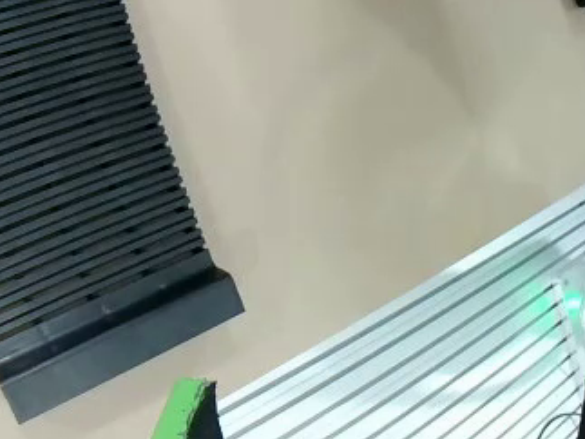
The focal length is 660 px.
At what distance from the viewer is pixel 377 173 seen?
1.951 feet

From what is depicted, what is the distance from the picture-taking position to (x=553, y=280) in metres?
0.933

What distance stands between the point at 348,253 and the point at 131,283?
0.203m

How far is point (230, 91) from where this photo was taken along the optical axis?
1.725ft

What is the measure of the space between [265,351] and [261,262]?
0.235 ft

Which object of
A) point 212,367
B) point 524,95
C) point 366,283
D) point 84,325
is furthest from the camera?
point 524,95

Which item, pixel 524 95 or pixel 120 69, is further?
pixel 524 95

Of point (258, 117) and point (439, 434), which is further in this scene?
point (439, 434)

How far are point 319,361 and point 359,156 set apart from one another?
25.8 centimetres

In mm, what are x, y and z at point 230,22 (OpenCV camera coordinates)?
(-54, -161, 529)

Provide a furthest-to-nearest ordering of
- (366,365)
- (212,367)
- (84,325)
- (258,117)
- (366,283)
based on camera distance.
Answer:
(366,365) → (366,283) → (258,117) → (212,367) → (84,325)

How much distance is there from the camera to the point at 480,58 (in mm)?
672

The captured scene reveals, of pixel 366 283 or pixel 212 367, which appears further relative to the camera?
pixel 366 283

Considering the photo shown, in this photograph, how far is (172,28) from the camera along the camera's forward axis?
1.652ft

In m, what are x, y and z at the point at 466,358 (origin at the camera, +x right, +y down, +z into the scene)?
(0.226, 0.185, 0.833)

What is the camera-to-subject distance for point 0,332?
0.405 metres

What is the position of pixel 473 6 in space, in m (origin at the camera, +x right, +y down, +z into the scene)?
(0.193, -0.234, 0.673)

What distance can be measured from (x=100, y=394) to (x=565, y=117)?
60.7 cm

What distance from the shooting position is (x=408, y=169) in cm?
61.3

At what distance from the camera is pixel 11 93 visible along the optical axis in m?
0.420

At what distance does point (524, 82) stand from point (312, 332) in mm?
386

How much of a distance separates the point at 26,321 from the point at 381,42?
1.316ft

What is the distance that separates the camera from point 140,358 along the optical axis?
42.9 cm
